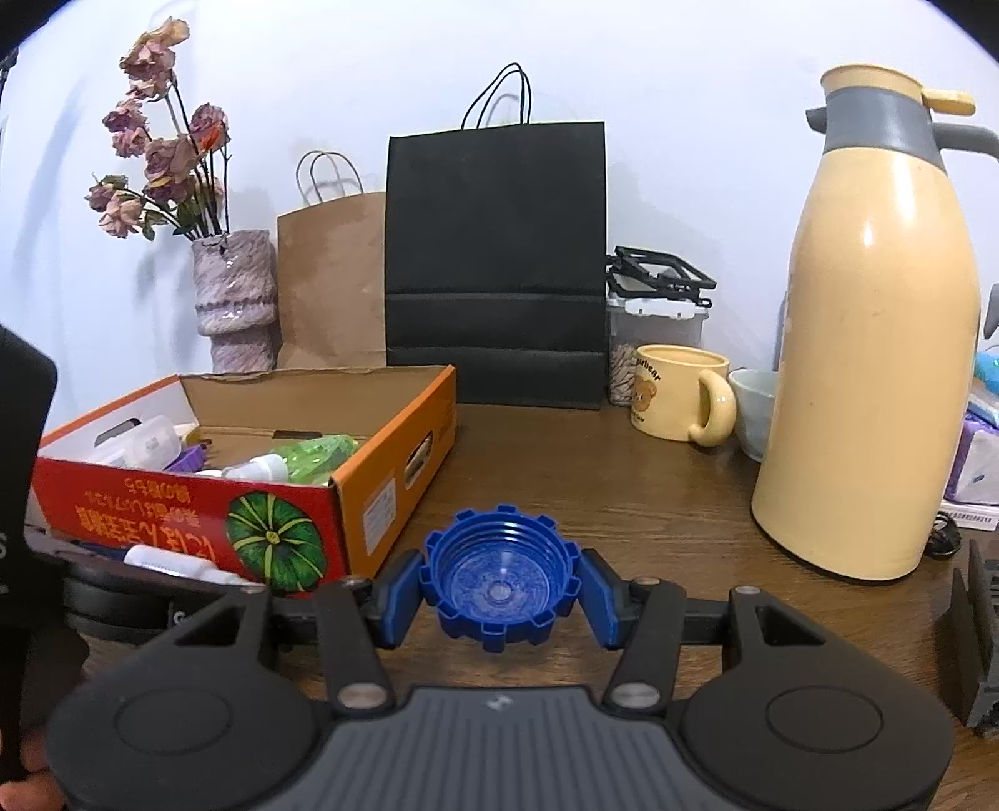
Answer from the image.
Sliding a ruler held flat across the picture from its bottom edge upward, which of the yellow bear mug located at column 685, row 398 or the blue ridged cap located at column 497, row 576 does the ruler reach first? The blue ridged cap.
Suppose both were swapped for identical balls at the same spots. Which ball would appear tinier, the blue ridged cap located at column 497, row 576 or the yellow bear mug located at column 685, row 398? The yellow bear mug.
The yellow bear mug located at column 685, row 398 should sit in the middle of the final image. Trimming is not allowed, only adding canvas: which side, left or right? Right.
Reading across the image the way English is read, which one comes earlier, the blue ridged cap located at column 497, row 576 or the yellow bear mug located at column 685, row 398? The blue ridged cap.
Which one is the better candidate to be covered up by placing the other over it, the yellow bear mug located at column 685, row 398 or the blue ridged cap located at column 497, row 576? The blue ridged cap.
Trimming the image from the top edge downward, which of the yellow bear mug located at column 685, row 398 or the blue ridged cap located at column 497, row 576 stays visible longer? The blue ridged cap.
